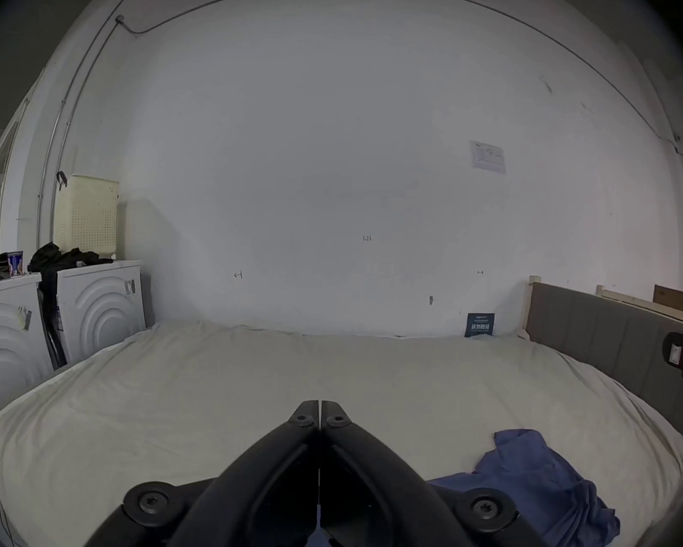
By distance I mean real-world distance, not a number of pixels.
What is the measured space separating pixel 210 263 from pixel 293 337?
1.998 feet

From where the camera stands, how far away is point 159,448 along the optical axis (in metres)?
0.300

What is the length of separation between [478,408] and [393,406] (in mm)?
238

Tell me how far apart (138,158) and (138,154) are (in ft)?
0.132

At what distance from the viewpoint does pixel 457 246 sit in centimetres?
113.7

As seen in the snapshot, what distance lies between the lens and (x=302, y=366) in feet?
2.475

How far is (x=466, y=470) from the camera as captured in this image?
32.1 centimetres

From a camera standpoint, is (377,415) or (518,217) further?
(518,217)

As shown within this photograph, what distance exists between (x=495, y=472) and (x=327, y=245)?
3.459 feet

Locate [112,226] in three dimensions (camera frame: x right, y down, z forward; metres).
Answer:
(-1.356, -0.323, 1.008)

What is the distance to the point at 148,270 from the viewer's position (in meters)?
1.177

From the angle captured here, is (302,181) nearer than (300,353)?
No

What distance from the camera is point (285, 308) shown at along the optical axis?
1175mm

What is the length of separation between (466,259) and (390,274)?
408 mm

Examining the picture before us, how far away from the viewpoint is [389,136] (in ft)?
3.604

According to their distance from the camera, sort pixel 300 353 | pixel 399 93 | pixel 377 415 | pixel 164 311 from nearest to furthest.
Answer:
1. pixel 377 415
2. pixel 300 353
3. pixel 399 93
4. pixel 164 311

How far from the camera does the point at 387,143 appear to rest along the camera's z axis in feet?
3.617

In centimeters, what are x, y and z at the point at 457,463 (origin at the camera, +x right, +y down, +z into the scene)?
(23.7, 36.1, 34.4)

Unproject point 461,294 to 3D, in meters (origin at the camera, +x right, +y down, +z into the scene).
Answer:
(0.619, 0.098, 1.155)

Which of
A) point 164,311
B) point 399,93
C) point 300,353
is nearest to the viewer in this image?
point 300,353

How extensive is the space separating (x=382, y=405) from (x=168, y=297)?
1.306 metres

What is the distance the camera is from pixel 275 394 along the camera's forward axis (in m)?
0.570

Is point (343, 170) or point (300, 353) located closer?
point (300, 353)
